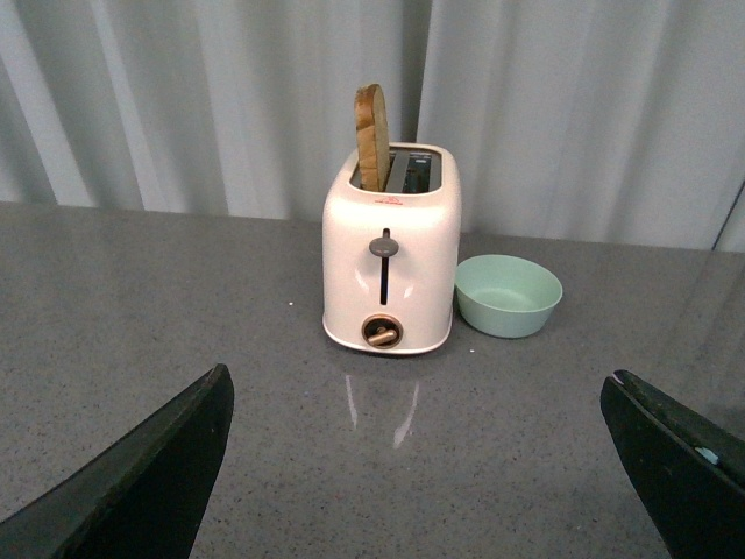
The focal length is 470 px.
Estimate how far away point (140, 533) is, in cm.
6.8
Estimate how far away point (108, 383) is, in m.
0.44
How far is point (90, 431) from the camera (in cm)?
39.0
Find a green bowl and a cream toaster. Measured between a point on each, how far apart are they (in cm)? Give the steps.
Green bowl: pixel (508, 294), depth ≈ 57.6 cm
Cream toaster: pixel (391, 239), depth ≈ 37.7 cm
Difference in the image plane ≈ 16.0 cm
Depth difference = 57.6 − 37.7 = 19.9 cm
Total distance = √(difference in the image plane² + depth difference²) = √(16.0² + 19.9²) = 25.5 cm
